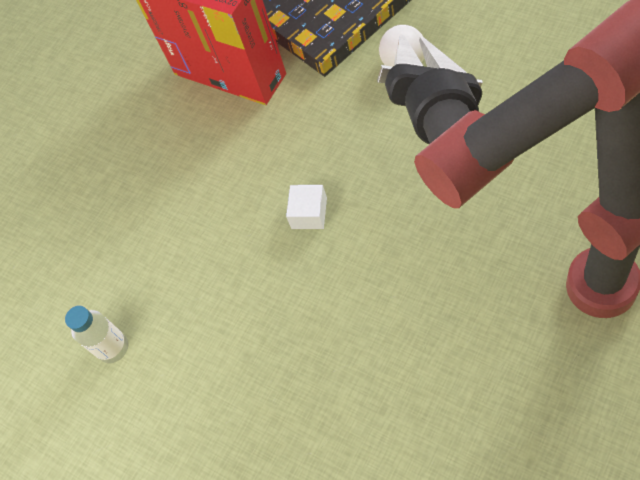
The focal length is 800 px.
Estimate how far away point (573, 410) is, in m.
0.919
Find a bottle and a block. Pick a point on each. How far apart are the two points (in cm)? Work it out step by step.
Bottle: pixel (96, 334), depth ~ 98.1 cm
Block: pixel (306, 207), depth ~ 106.4 cm
Difference in the image plane ~ 30.1 cm
Depth difference = 106.4 - 98.1 = 8.3 cm
Straight-line distance = sqrt(difference in the image plane**2 + depth difference**2) = sqrt(30.1**2 + 8.3**2) = 31.2 cm
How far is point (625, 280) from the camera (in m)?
0.921
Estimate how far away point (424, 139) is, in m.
0.818
